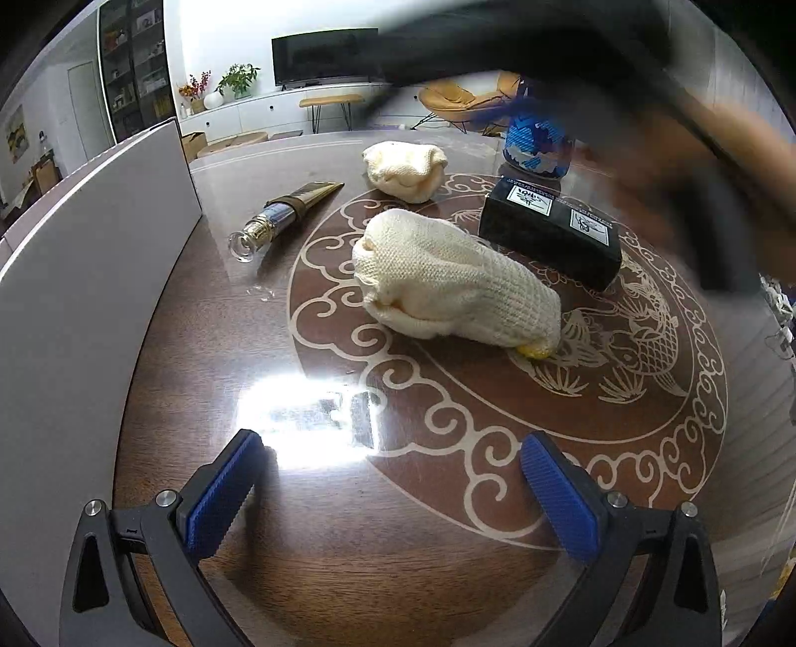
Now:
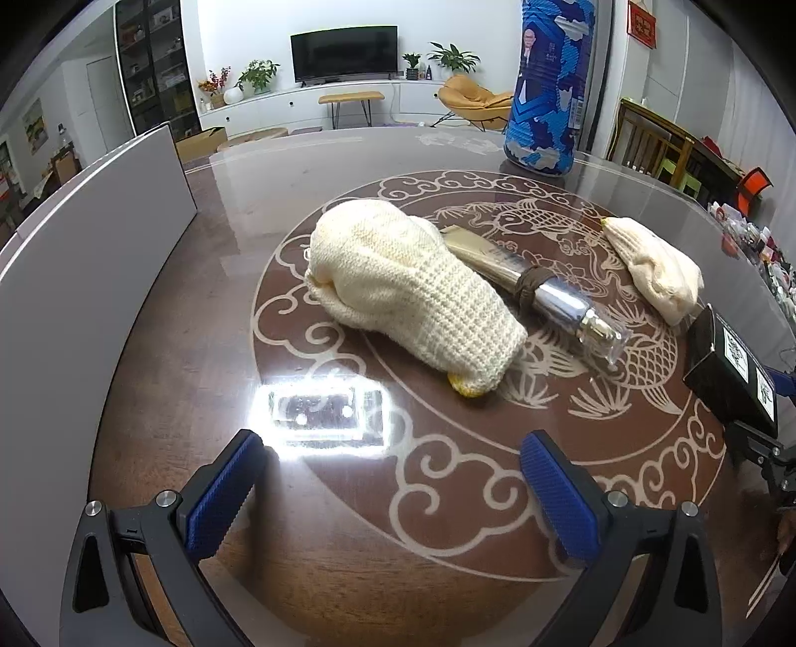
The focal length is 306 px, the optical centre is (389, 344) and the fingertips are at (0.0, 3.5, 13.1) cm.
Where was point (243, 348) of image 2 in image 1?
[283, 353]
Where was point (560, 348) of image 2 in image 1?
[584, 341]
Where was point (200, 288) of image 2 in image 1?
[223, 293]
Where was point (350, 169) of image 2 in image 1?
[354, 172]
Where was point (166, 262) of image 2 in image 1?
[174, 267]
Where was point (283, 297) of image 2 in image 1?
[319, 300]
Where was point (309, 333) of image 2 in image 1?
[355, 335]
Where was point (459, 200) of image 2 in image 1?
[472, 203]
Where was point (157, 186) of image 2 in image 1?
[163, 185]
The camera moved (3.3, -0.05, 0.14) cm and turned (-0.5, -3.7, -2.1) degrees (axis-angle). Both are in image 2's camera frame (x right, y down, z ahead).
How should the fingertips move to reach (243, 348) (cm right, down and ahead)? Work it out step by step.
Match in image 1: (283, 353)
Lens distortion: too large to triangulate
Depth ≈ 14.5 cm
Right of the camera ≈ -7.5 cm
Down from the camera ≈ 0.2 cm
From the fingertips = (right, down, depth) − fingertips = (-7.5, 0.2, 14.5) − (0.0, 3.5, 13.1) = (-7.5, -3.3, 1.4) cm
Between the fingers? no
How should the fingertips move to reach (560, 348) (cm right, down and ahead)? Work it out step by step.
Match in image 1: (584, 341)
Lens distortion: too large to triangulate
Depth ≈ 14.4 cm
Right of the camera ≈ 9.1 cm
Down from the camera ≈ 0.2 cm
From the fingertips = (right, down, depth) − fingertips = (9.1, 0.2, 14.4) − (0.0, 3.5, 13.1) = (9.1, -3.3, 1.3) cm
Between the fingers? no
